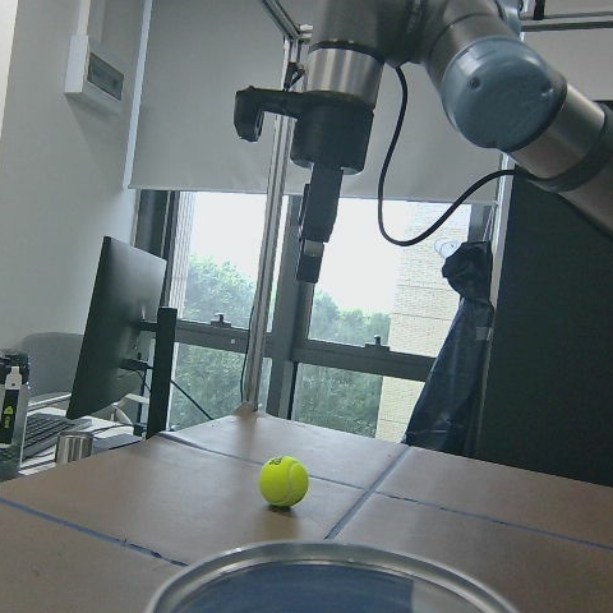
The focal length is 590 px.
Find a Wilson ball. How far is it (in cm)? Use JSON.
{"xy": [282, 475], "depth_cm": 77.3}
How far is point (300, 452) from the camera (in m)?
1.106
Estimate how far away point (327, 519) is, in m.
0.775
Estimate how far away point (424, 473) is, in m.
1.073
